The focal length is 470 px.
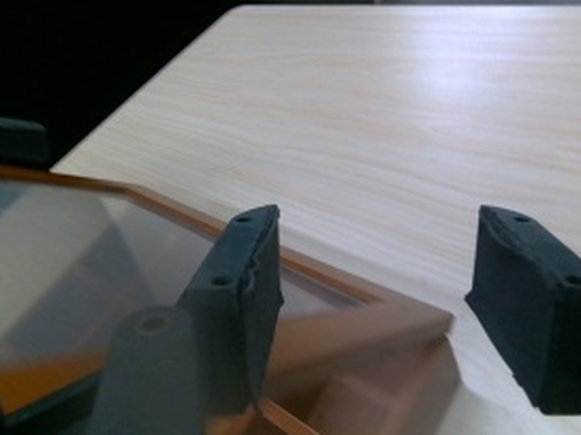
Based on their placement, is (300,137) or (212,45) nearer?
(300,137)

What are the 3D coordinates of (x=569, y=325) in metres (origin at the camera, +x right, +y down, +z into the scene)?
(0.042, 0.016, 0.066)

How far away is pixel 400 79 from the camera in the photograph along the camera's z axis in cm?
41.8

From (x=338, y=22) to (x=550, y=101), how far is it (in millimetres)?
286

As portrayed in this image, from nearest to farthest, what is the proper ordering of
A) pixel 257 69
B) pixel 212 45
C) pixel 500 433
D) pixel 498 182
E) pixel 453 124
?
pixel 500 433, pixel 498 182, pixel 453 124, pixel 257 69, pixel 212 45

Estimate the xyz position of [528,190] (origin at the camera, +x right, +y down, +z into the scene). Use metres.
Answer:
(0.155, -0.017, 0.288)

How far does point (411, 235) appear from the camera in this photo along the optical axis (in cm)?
30.3

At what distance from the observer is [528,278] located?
2.90 inches

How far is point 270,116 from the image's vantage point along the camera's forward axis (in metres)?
0.464

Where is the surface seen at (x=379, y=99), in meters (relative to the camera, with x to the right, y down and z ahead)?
(0.080, -0.107, 0.412)

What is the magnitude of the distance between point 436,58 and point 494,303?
0.382m

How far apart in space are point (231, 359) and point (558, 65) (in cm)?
38.3

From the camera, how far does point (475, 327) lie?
0.249 m

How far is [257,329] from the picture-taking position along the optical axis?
78 mm

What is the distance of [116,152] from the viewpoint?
21.25 inches

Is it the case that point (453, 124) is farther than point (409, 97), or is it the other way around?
point (409, 97)

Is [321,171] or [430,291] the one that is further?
[321,171]

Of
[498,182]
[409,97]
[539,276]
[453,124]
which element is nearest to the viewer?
[539,276]

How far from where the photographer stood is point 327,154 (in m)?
0.391

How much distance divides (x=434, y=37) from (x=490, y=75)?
0.304ft

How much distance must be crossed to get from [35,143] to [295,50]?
0.308 m

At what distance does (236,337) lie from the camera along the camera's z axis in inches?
2.87

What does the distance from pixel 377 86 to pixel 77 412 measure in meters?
0.406
